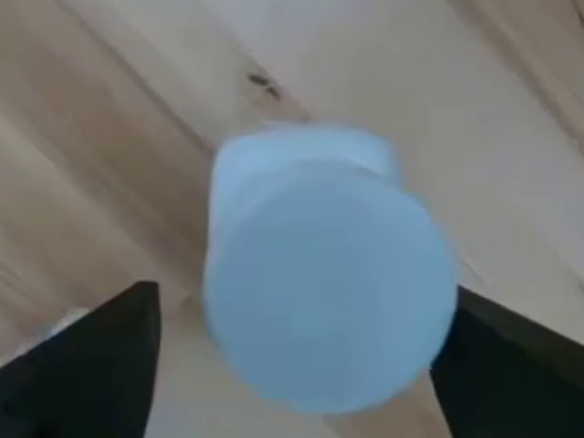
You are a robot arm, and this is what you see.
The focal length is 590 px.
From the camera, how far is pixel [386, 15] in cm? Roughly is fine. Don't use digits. seventeen centimetres
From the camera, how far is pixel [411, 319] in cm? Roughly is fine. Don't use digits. nine centimetres
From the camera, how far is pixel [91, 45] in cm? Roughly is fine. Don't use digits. sixteen centimetres
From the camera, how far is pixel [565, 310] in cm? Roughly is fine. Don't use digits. nineteen centimetres
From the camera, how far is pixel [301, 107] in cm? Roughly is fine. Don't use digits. seventeen centimetres
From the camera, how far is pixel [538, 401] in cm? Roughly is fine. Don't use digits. seven centimetres
